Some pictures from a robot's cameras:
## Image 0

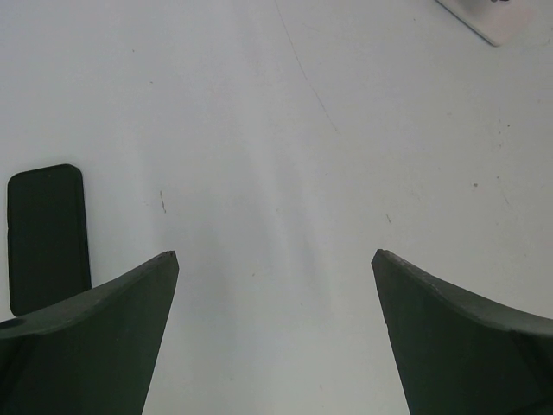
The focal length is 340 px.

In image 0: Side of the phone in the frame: left.
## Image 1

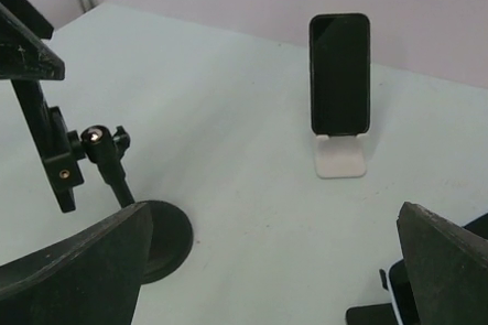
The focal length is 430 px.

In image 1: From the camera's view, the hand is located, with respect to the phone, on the left.
